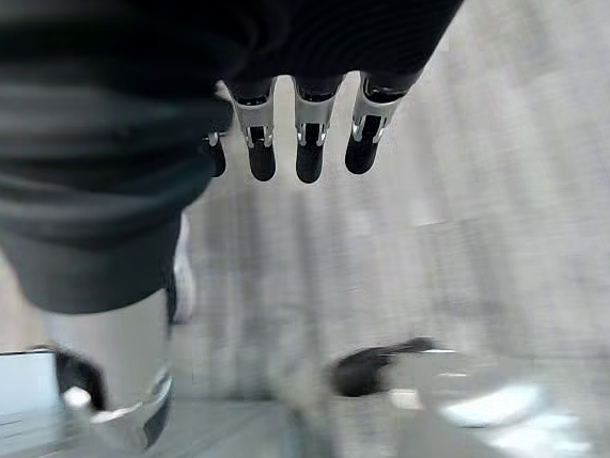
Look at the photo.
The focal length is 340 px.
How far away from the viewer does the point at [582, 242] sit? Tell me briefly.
Depth: 55.7 cm.
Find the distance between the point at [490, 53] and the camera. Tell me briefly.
68.3 cm or so.
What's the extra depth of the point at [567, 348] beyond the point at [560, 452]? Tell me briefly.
30.1 cm.
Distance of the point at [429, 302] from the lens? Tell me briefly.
Close to 58.4 cm.
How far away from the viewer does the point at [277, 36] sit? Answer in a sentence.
That's 6.7 cm.
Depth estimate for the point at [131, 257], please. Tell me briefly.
6.2 cm.
